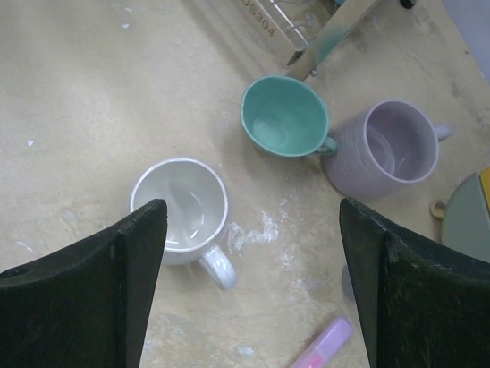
> If the gripper stays where it is, which is closer to its fingertips, the white cup located at (181, 209) or the teal cup located at (283, 115)?
the white cup
> Does the gripper move toward the lilac cup located at (383, 147) when it travels right?
yes
> In image coordinates, must the white cup located at (181, 209) move up or down to reach the lilac cup located at (383, 147)?
up
